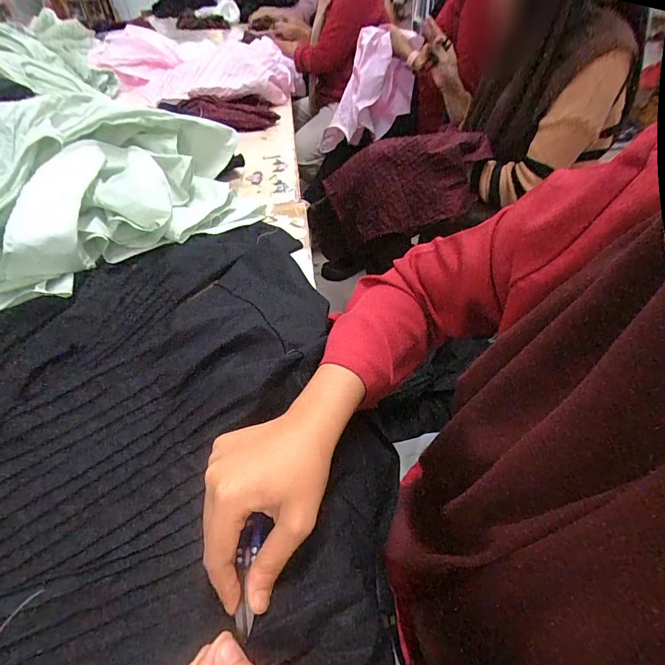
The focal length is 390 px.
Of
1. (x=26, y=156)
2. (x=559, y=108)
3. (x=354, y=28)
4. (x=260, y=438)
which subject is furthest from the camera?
(x=354, y=28)

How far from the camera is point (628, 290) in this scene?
213 mm

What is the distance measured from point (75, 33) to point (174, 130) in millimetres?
1109

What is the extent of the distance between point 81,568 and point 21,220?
0.367 metres

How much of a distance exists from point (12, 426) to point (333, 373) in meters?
0.275

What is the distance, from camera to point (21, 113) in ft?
1.655

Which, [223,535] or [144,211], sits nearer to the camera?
[223,535]

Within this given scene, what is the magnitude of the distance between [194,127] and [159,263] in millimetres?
253

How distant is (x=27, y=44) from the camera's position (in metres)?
1.120

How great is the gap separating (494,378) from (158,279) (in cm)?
42.5

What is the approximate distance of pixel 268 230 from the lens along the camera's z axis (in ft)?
1.962

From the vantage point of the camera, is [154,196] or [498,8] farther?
[498,8]

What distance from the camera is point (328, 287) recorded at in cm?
162.5

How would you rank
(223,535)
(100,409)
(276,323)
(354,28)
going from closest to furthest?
(223,535)
(100,409)
(276,323)
(354,28)

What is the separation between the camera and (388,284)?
379 millimetres

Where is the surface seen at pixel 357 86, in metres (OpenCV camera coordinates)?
(0.078, -0.770, 1.224)

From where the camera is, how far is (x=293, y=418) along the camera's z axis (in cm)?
27.8

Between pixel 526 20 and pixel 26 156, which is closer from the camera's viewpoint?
pixel 26 156

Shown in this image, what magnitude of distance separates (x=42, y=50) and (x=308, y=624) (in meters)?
1.590

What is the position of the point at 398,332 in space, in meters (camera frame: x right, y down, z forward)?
(0.060, 0.000, 0.353)

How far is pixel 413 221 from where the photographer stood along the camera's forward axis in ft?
3.060

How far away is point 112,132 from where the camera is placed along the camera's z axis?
0.570 m

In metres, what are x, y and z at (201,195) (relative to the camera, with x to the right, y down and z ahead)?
(-0.217, -0.226, 0.647)
